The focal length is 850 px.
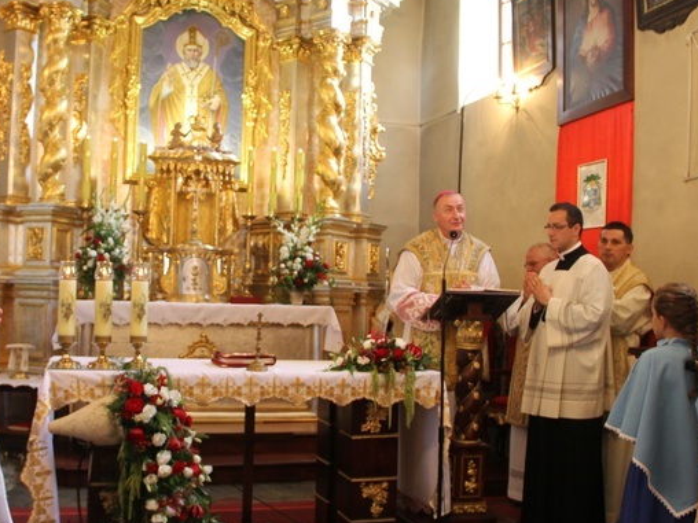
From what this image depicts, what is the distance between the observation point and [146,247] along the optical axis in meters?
9.51

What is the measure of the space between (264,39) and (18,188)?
11.2 ft

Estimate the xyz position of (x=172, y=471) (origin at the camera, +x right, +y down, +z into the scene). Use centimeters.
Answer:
(-89, 107, 424)

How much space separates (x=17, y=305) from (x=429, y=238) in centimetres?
493

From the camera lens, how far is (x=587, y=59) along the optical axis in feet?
27.0

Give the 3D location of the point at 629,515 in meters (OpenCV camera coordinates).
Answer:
(1.26, 1.14, 3.82)

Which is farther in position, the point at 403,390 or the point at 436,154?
the point at 436,154

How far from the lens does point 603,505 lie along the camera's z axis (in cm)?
547

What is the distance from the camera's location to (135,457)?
4257 mm

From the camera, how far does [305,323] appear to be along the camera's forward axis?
29.2 ft

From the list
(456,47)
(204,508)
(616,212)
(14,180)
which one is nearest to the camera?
(204,508)

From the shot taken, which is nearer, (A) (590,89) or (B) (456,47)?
(A) (590,89)

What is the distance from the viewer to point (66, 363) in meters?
4.66

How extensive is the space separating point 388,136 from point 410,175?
0.61m

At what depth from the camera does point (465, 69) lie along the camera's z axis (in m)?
10.8

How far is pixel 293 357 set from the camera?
904cm

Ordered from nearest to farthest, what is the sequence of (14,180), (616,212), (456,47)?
(616,212)
(14,180)
(456,47)

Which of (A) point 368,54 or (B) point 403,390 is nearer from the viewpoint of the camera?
(B) point 403,390

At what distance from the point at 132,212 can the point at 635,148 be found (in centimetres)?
535

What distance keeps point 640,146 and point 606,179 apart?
483mm

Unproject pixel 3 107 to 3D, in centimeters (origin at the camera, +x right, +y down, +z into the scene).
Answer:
(-379, -169, 923)

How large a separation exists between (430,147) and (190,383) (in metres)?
7.49

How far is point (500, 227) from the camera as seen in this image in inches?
384
